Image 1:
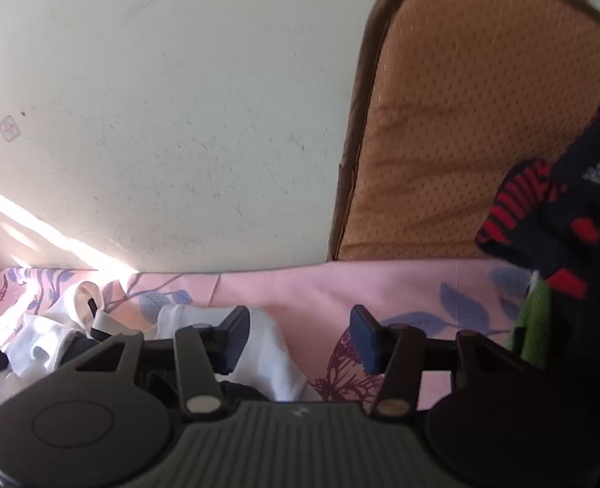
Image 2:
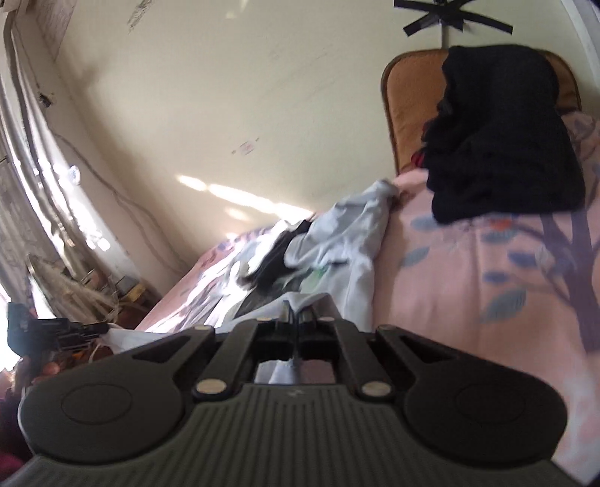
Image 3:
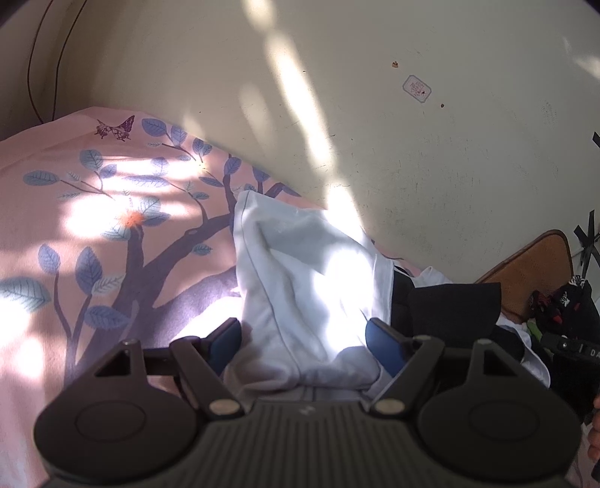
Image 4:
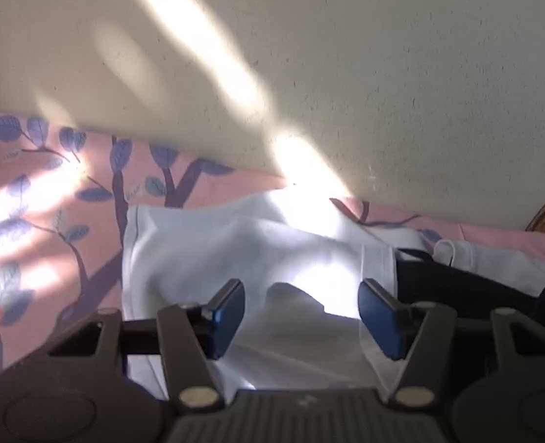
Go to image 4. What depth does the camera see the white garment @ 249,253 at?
20.0 cm
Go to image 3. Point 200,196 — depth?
25.6 cm
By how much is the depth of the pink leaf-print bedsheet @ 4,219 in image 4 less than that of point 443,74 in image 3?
4.9 cm
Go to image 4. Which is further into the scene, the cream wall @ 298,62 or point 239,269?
The cream wall @ 298,62
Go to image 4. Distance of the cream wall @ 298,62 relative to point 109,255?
18.2 cm
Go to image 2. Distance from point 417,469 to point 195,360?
6.3 cm
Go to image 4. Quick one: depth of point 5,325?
15.0 cm
